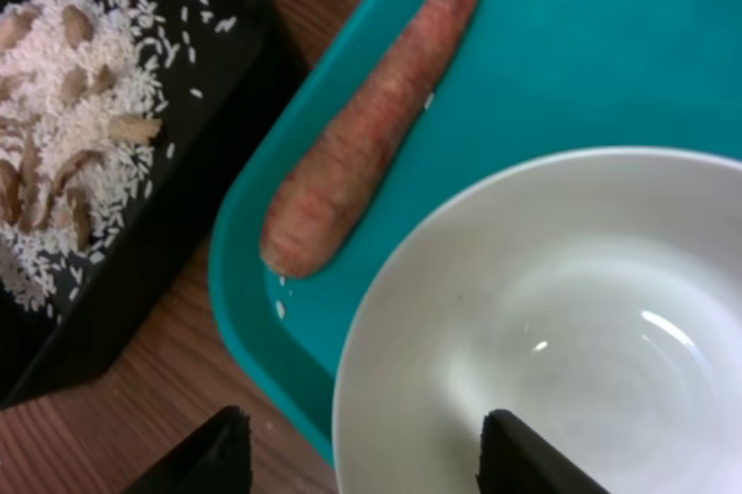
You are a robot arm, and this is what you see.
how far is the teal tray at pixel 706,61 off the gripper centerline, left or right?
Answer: 9.8 cm right, more or less.
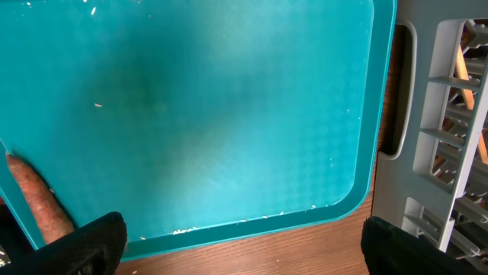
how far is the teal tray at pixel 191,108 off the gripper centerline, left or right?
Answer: 5.5 cm left, more or less.
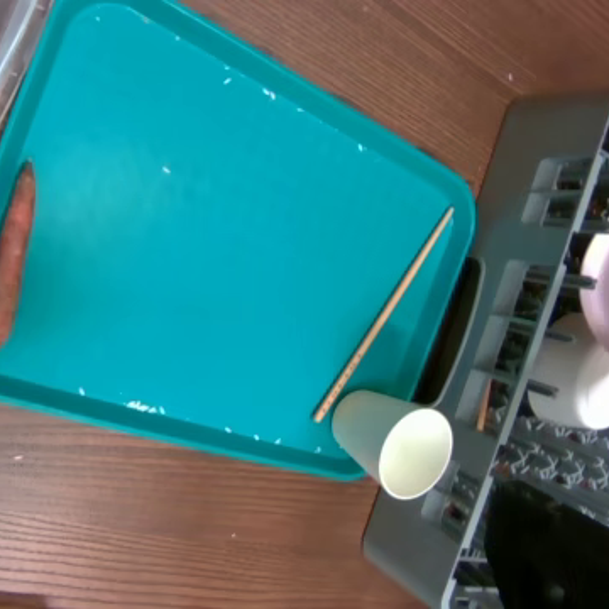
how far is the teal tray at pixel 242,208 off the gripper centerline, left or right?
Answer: 1.2 cm right, more or less.
